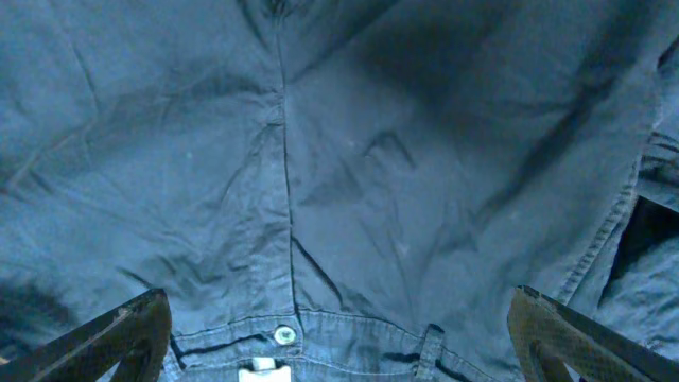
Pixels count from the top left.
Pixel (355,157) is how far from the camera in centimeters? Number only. 26.8
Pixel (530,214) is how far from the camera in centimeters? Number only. 24.9
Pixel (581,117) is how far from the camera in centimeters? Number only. 23.6
